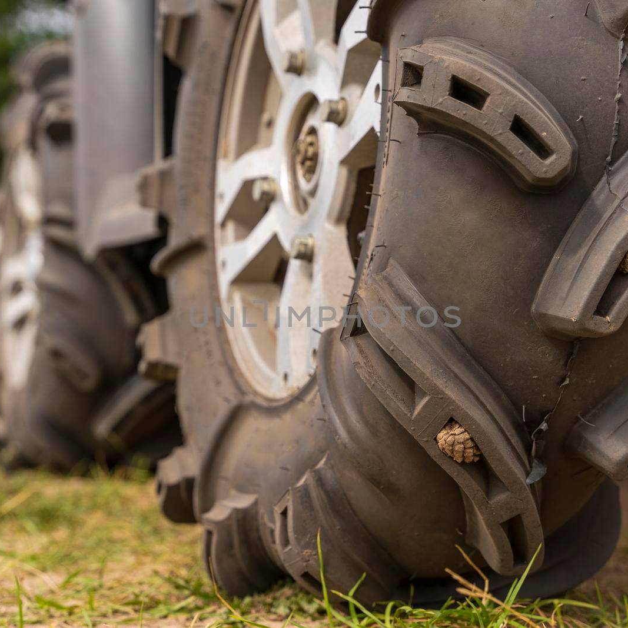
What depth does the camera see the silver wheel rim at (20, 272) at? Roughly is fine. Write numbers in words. two hundred thirty centimetres
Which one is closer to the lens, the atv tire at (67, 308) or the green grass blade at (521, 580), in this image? the green grass blade
